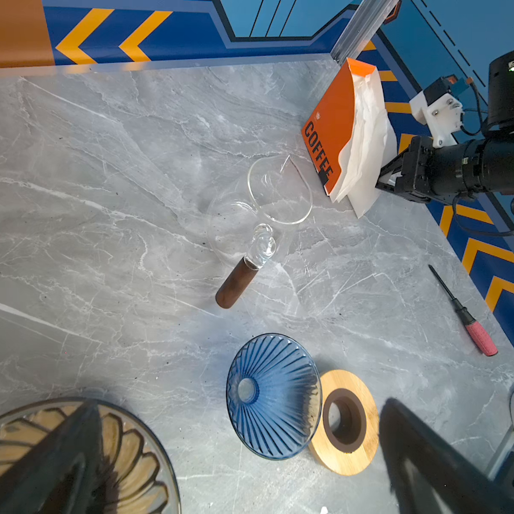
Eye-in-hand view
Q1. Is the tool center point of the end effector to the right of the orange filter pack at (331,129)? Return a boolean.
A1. false

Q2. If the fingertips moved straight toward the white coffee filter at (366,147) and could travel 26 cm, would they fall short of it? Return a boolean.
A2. true

